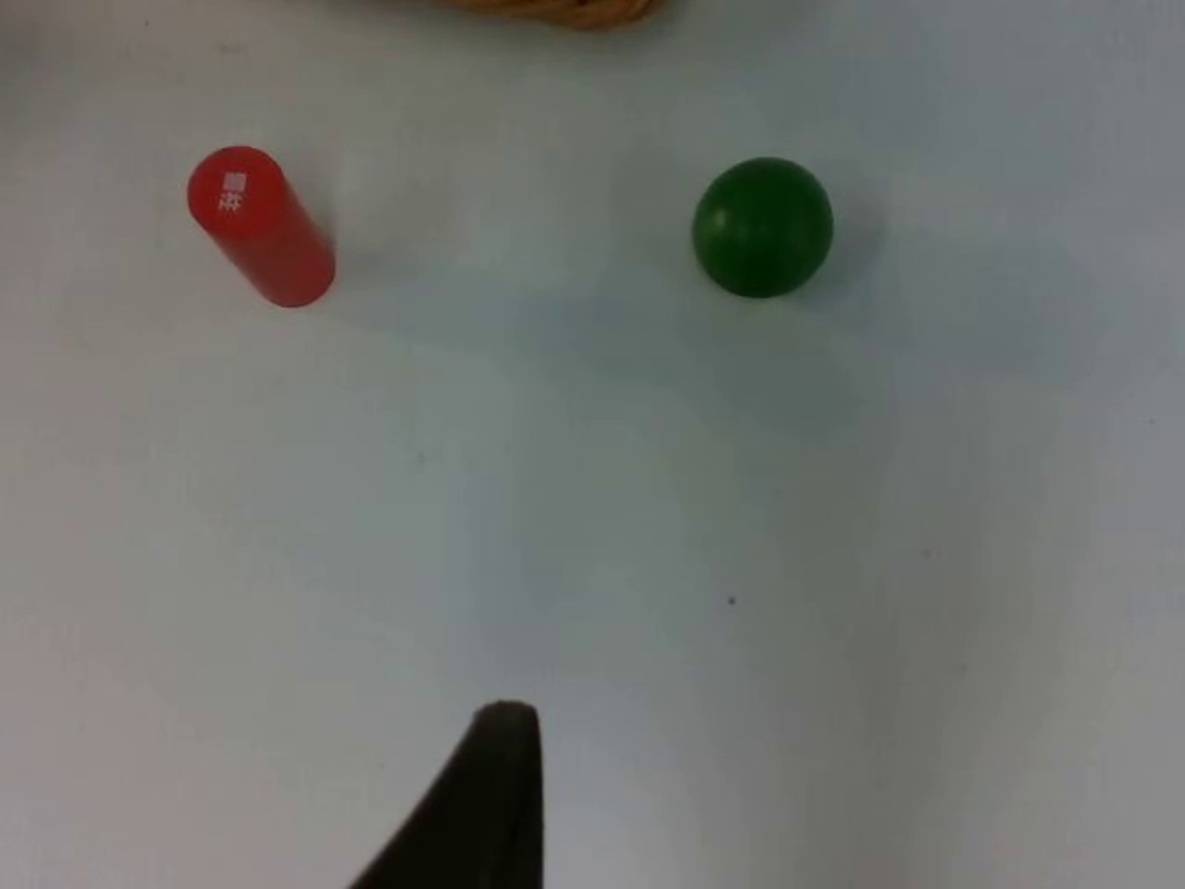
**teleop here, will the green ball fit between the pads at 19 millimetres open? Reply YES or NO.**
NO

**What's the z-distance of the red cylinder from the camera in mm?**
333 millimetres

